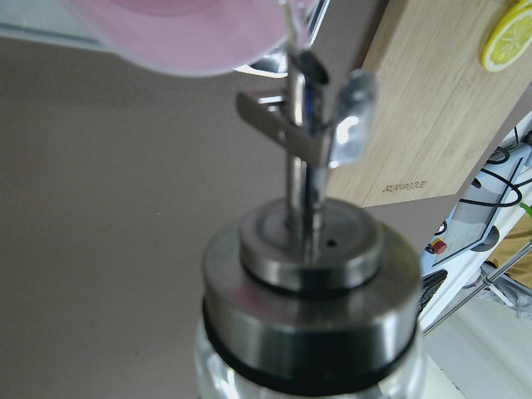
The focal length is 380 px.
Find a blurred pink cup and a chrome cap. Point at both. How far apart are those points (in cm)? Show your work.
Blurred pink cup: pixel (192, 33), depth: about 11.5 cm
Chrome cap: pixel (310, 295), depth: about 11.6 cm
Offset across the image: about 8.6 cm
Depth offset = 11.6 - 11.5 = 0.1 cm
Distance = sqrt(offset across the image^2 + depth offset^2) = sqrt(8.6^2 + 0.1^2) = 8.6 cm
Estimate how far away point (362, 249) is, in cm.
12.4
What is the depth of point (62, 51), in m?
0.19
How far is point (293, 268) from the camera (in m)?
0.12
